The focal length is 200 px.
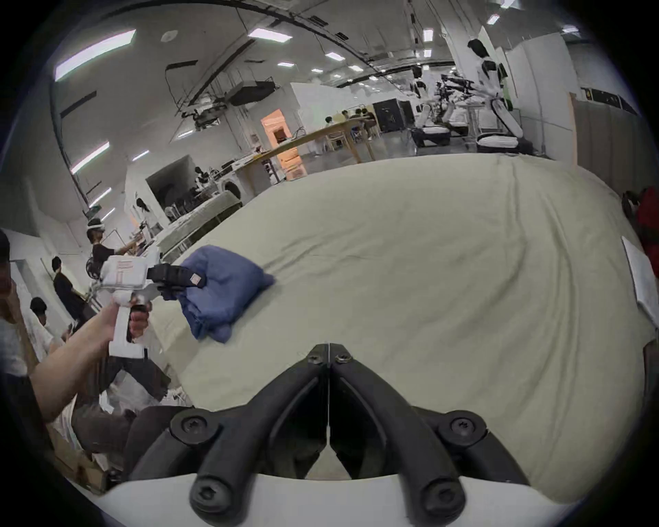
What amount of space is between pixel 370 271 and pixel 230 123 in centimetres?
901.2

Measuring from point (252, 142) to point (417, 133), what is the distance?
6.59 metres

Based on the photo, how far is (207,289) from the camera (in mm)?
324

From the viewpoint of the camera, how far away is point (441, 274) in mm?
251

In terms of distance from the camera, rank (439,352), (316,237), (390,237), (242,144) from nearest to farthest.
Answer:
(439,352) < (390,237) < (316,237) < (242,144)

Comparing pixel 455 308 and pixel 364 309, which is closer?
pixel 455 308

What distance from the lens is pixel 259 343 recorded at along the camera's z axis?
0.27 meters

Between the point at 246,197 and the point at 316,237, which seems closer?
the point at 316,237

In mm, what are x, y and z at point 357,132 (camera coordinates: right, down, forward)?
(913, -4333, 5433)

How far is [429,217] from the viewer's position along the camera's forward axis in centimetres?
37.1

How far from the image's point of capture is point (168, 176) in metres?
4.85

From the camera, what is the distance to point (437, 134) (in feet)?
8.38

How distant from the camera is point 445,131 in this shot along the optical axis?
2501 millimetres

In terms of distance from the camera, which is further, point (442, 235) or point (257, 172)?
point (257, 172)

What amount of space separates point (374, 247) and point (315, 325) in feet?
0.59

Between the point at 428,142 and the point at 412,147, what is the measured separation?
598mm

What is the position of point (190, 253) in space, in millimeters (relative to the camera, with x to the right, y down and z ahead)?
(-750, -59, 879)

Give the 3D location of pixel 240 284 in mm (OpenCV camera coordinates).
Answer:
(-163, 38, 330)

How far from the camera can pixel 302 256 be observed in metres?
0.42

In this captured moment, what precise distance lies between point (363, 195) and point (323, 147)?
273.87 inches

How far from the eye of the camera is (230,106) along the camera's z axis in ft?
17.39

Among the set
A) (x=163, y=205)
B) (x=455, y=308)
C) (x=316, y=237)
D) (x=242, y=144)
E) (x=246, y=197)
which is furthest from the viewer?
(x=242, y=144)

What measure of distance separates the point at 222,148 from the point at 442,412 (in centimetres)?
879.5
